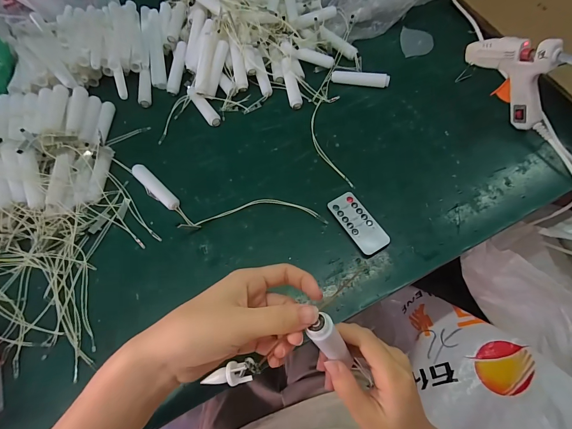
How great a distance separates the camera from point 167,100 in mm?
511

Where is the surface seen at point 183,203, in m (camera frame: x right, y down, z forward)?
(-0.138, -0.015, 0.405)

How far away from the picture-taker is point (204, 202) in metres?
0.406

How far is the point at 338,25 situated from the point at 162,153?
38.2 centimetres

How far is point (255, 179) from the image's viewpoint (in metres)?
0.421

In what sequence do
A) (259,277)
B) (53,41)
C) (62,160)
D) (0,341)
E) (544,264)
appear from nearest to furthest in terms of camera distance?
(259,277)
(0,341)
(62,160)
(53,41)
(544,264)

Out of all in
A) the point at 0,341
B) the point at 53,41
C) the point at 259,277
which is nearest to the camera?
the point at 259,277

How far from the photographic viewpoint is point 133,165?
1.417 feet

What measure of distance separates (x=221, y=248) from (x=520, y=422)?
49.9cm

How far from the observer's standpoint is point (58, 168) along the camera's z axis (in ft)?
1.332

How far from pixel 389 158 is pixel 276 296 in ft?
0.914

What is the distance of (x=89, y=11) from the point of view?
0.556 m

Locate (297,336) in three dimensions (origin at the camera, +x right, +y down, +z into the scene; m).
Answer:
(0.008, 0.084, 0.209)

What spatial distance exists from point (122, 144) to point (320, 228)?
0.331m

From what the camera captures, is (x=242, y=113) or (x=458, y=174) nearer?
(x=458, y=174)

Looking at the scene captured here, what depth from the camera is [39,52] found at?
480 mm

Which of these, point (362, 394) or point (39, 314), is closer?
point (362, 394)

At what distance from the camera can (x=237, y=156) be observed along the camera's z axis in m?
0.441

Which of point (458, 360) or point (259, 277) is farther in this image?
point (458, 360)

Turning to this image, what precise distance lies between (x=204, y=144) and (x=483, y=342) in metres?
0.586

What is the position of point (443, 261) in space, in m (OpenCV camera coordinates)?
(0.183, 0.054, 0.351)

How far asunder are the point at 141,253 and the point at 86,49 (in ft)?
1.140

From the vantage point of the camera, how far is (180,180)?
427 millimetres
